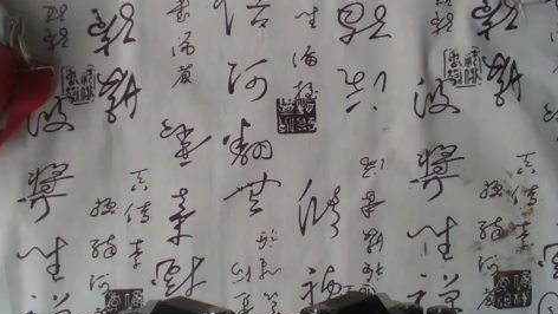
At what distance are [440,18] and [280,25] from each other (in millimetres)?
125

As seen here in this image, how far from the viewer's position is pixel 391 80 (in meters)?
0.419

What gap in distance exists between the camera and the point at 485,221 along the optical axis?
0.422 meters

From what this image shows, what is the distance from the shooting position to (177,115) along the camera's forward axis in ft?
1.366

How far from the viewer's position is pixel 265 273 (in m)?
0.420

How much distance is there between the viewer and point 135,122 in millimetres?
415

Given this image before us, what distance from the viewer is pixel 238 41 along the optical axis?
41.8 cm

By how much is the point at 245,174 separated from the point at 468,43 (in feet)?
0.666

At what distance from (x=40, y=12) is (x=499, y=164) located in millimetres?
376

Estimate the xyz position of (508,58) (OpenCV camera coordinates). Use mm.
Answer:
(181, -78, 421)

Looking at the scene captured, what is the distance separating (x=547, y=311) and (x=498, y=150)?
0.131 metres

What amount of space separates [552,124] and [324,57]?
7.35 inches

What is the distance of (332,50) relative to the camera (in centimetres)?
41.9

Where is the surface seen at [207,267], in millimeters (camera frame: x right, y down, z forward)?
(-56, 86, 419)

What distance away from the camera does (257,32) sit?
0.418 meters

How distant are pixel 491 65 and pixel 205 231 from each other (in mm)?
259

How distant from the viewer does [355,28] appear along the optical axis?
41.9 cm

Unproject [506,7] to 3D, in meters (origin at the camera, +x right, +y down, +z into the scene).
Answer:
(0.178, -0.117, 0.419)
